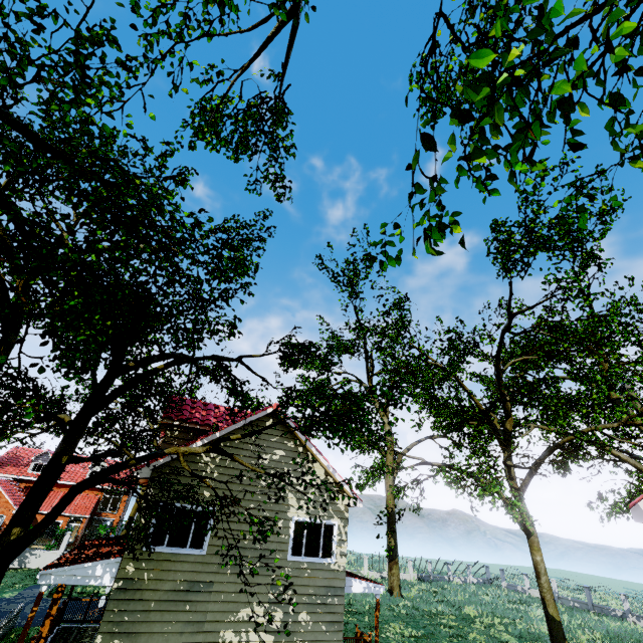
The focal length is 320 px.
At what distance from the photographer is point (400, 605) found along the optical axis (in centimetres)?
2595

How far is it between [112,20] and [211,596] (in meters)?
15.6

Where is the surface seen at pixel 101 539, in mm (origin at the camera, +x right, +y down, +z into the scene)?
(-10530, 10434, 15422)

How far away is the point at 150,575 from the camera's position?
10250mm

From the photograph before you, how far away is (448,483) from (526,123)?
18.3 m

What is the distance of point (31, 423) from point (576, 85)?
37.2ft

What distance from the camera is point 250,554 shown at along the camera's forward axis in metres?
11.6

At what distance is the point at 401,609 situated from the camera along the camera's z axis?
24.7 meters

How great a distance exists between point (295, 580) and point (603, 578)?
352ft

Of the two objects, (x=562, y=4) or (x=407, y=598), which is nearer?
(x=562, y=4)

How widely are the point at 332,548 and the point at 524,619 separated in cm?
2455

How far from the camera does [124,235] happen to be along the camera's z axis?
18.8 feet

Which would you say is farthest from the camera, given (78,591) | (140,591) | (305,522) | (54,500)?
(54,500)

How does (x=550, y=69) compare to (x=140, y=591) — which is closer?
(x=140, y=591)

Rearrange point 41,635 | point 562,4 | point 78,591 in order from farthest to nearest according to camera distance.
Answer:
1. point 78,591
2. point 41,635
3. point 562,4

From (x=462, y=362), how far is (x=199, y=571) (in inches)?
773

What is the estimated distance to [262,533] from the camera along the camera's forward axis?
7117 millimetres

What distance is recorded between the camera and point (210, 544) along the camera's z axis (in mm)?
11242

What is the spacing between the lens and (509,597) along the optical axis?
113 feet

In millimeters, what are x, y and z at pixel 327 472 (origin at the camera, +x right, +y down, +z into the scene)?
(241, 6603, 14039)

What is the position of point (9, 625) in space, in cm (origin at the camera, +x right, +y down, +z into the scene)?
(-1328, 1294, 1369)

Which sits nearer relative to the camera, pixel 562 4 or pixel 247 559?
pixel 562 4

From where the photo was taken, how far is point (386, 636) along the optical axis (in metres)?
18.8
